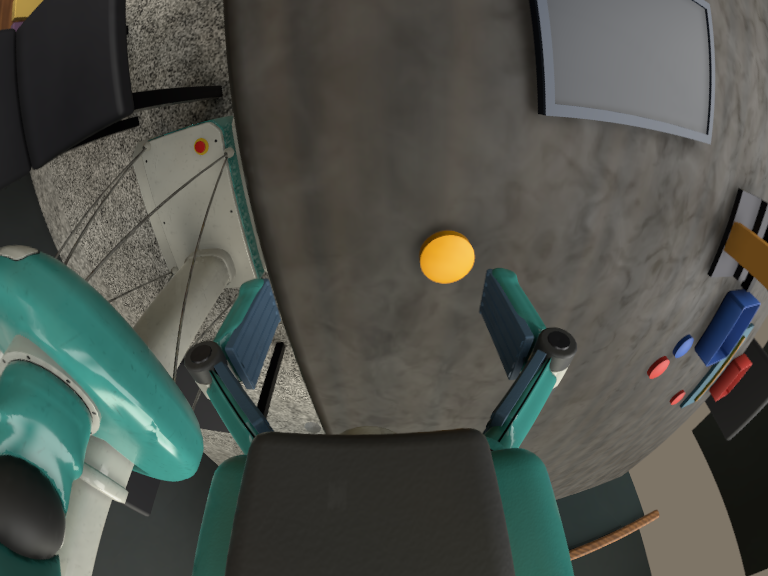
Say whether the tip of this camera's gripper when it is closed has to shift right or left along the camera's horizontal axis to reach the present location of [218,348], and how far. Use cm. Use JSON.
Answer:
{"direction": "left", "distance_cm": 5.4}

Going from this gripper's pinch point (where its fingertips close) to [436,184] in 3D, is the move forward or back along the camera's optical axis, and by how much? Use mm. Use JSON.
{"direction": "forward", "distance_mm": 53}

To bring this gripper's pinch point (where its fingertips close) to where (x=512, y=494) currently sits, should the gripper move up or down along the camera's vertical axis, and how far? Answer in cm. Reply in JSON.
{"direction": "down", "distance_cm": 3.4}

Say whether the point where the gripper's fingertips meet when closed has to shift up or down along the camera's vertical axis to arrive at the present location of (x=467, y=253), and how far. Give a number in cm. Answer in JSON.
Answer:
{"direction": "up", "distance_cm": 2.7}

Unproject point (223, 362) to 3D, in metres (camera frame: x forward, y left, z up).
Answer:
(0.093, 0.056, -0.026)

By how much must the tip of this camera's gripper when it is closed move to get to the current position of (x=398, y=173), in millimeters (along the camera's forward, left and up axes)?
(48, -12, 76)

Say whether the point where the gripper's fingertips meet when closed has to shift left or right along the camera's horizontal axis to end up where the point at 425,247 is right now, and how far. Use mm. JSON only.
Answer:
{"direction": "right", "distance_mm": 31}

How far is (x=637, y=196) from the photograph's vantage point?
186 millimetres

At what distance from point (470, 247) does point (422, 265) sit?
0.121 ft

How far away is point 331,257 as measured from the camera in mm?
220

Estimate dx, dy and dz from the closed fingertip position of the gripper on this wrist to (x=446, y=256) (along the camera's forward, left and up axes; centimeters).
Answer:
(7.2, -4.6, 2.5)

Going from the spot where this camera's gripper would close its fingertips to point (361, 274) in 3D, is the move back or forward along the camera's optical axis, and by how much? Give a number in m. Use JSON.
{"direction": "forward", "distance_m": 0.093}

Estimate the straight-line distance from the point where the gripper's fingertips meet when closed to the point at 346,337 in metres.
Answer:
0.14

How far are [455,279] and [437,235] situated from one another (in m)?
0.04

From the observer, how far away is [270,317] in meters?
0.13

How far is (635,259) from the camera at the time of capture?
8.77 inches

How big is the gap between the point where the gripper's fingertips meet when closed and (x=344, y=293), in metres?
0.11

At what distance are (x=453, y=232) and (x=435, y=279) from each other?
38mm

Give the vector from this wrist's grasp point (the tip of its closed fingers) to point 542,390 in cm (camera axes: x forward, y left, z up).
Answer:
(-5.4, -5.2, -2.9)

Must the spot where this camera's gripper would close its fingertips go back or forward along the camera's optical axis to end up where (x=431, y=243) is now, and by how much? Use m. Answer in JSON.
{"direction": "forward", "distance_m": 0.069}
